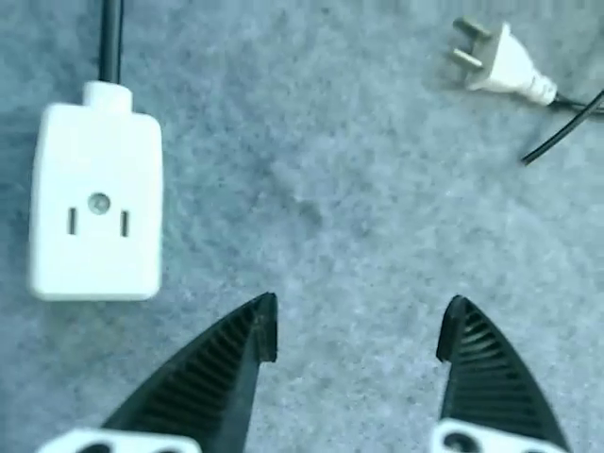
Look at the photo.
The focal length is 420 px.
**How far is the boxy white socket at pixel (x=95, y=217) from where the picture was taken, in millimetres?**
104 mm

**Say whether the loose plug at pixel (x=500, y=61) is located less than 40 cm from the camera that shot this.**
yes

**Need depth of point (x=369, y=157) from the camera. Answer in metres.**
0.149 m

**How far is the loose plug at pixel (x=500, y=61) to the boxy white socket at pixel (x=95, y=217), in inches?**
5.5 in

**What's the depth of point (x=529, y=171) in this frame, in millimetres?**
174 mm

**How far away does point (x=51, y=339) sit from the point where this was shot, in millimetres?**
119 mm

